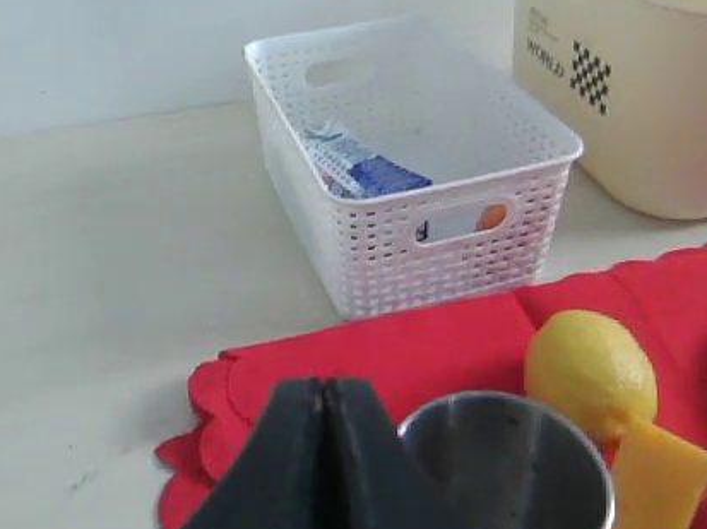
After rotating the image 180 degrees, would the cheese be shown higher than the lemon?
yes
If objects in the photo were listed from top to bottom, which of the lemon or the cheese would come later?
the cheese
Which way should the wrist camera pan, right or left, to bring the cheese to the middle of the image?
right
